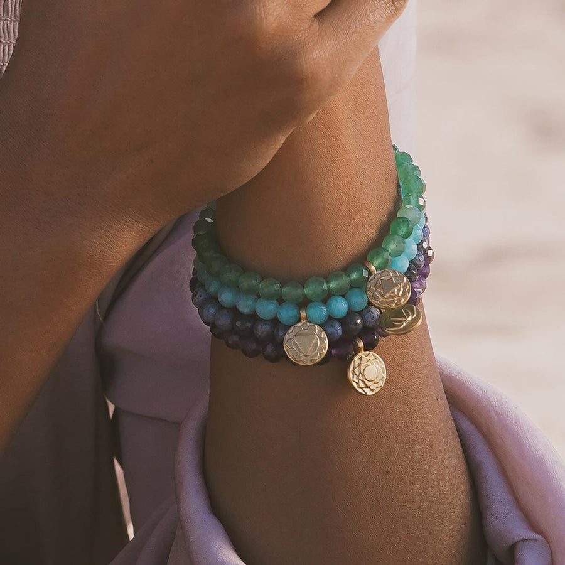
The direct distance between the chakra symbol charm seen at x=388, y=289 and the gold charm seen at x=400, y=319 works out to 1.0 cm.
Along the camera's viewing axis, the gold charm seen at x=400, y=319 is 37.2 cm out.
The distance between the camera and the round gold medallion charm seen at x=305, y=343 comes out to 36.9 cm.
